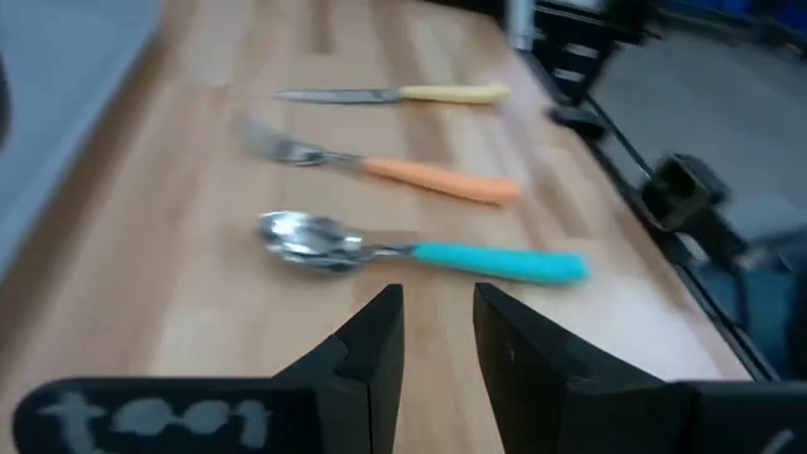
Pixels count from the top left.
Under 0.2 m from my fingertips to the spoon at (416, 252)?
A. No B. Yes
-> B
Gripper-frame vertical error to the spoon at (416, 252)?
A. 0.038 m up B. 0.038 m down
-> B
